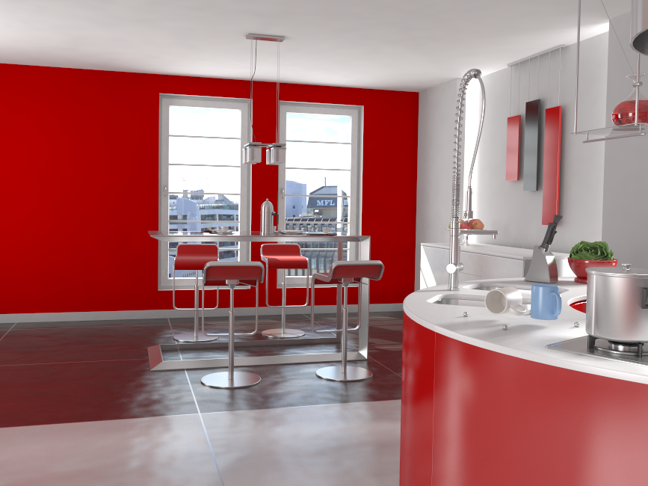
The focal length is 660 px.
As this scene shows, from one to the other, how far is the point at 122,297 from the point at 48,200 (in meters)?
1.25

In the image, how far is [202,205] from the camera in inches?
288

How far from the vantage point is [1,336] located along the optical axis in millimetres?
6025

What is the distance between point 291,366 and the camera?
509 centimetres

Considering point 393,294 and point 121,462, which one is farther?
point 393,294

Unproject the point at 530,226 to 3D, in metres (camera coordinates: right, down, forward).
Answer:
(1.87, -0.15, 6.03)

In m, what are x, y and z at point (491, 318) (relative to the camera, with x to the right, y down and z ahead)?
(0.54, 0.24, 2.13)

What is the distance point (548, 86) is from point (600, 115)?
77cm

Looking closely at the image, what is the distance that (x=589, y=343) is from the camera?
1.67 m

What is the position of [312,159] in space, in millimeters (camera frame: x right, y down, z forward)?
(-129, -963, 7646)

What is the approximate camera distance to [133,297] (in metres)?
7.05

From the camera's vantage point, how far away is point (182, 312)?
7.19 metres

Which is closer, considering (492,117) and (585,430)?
(585,430)

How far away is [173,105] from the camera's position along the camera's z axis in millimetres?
7160

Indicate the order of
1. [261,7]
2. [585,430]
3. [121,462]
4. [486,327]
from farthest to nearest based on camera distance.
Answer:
[261,7] > [121,462] > [486,327] > [585,430]

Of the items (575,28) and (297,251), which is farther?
(297,251)

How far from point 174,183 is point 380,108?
2512 mm

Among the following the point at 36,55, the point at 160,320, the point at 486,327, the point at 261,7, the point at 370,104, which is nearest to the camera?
the point at 486,327

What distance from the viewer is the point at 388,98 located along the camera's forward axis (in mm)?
7731

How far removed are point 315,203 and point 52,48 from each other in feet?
10.5

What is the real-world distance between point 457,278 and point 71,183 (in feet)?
16.9

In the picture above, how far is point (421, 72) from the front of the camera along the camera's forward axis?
6.71 m

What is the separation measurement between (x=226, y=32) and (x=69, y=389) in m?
2.92
